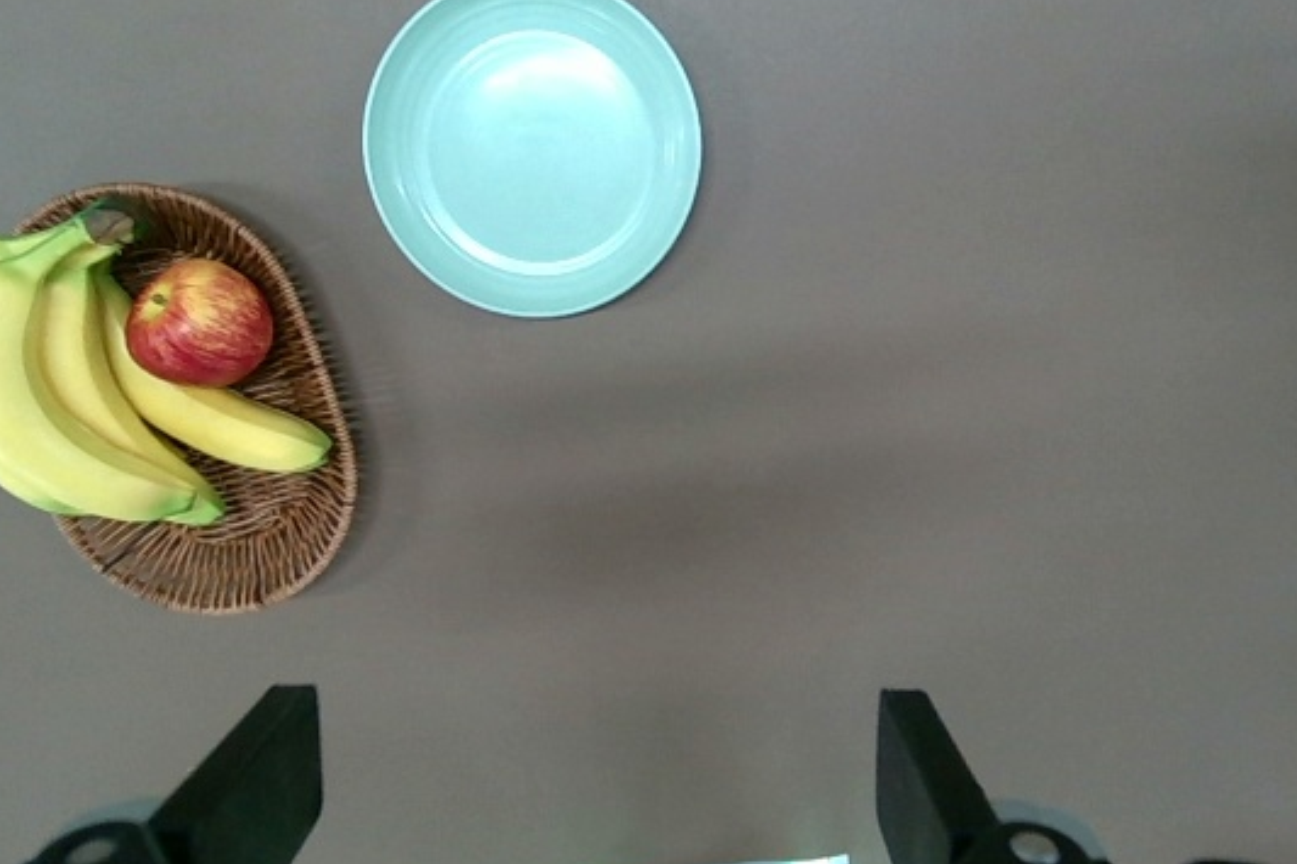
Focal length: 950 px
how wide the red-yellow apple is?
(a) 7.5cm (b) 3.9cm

a

